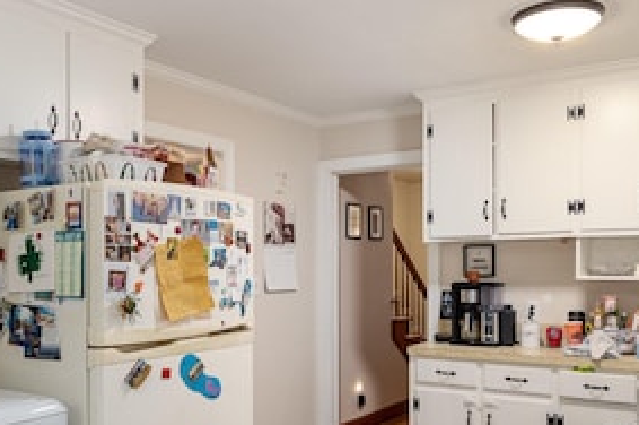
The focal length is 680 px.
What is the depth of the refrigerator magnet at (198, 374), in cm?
261.9
